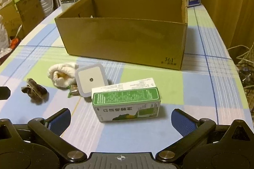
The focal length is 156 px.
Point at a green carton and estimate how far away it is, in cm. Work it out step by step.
Location: (126, 102)
Edges: (93, 107), (159, 96)
Apparent size = sqrt((159 - 93)^2 + (107 - 96)^2) = 67 px
True size ≈ 11.5 cm
Depth = focal length * true size / apparent size = 156 * 11.5 / 67 = 26.8 cm
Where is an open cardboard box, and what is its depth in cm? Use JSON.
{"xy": [123, 37], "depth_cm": 34.9}
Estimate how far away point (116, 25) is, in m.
0.332
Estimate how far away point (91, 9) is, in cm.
53.5
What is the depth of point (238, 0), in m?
0.600
